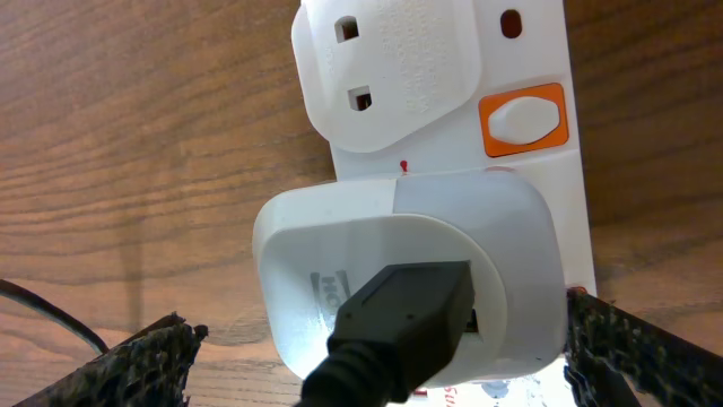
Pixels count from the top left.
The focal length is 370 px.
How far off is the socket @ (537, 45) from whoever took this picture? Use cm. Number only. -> 8.7
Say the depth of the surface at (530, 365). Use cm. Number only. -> 7.1
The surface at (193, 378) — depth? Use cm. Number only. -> 18.4
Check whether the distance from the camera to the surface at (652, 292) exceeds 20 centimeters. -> Nope
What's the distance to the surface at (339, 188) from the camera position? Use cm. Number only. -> 7.9
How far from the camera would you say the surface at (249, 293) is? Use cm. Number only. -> 16.1
